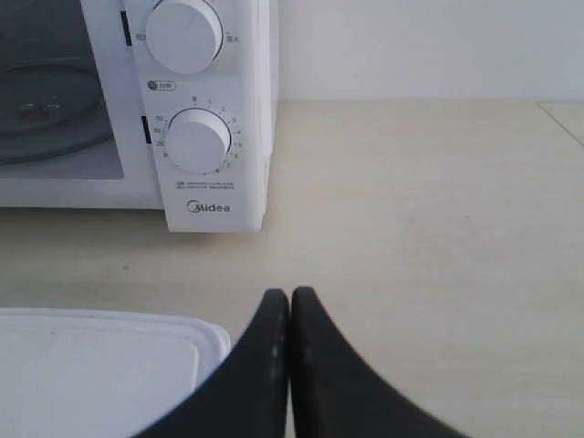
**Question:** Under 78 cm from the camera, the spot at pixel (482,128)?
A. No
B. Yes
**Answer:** B. Yes

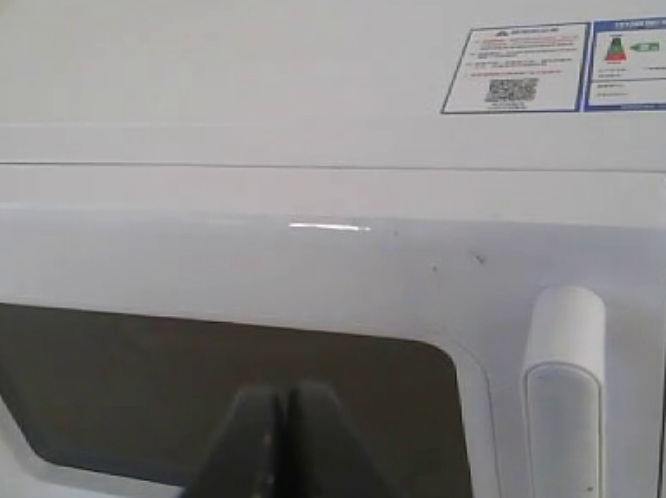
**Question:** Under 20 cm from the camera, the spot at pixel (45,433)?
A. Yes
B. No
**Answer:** B. No

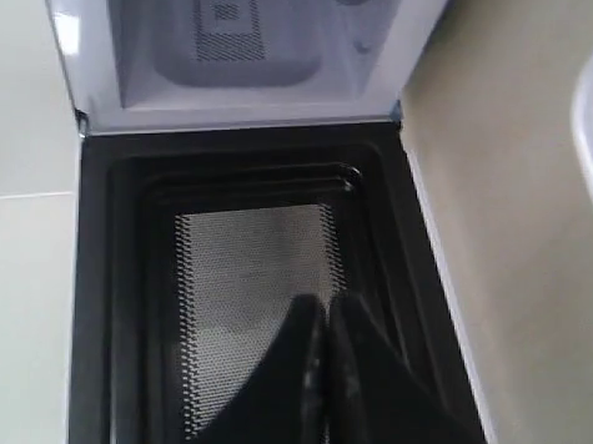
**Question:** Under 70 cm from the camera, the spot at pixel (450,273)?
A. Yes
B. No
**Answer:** A. Yes

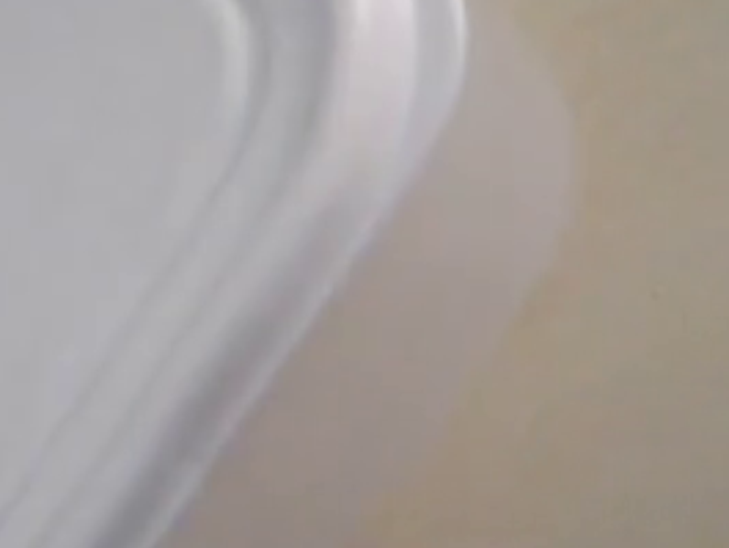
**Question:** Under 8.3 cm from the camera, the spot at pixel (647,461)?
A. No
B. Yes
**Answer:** A. No

